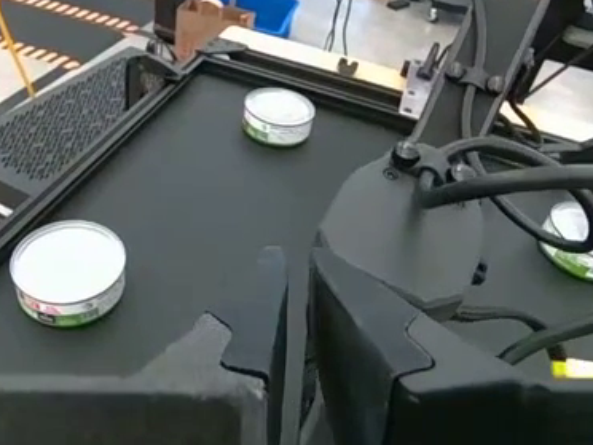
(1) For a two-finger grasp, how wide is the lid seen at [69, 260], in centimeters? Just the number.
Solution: 8.6
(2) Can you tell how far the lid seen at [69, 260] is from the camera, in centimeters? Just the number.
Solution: 40.4
